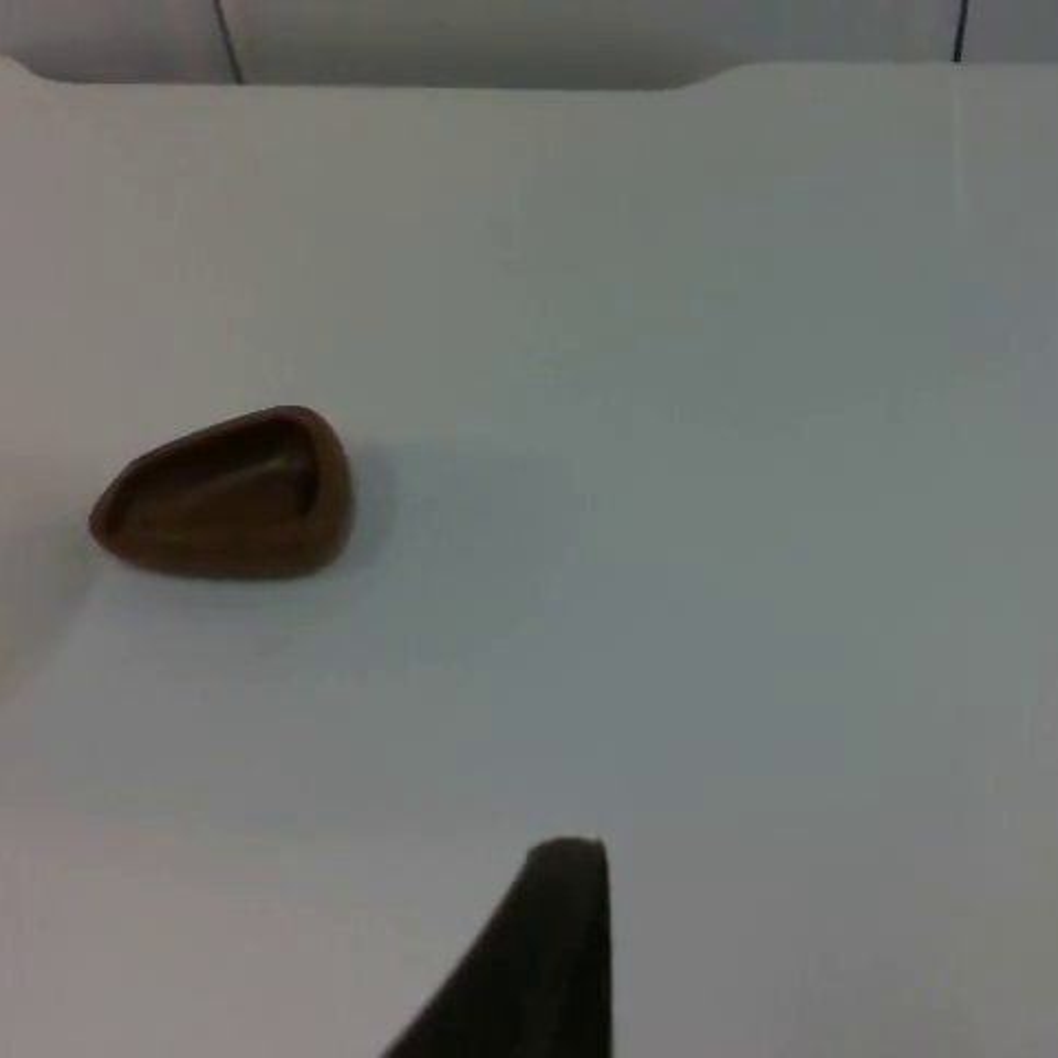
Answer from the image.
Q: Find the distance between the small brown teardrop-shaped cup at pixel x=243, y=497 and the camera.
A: ~0.526m
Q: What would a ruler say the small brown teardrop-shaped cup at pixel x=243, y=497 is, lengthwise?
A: ~0.095m
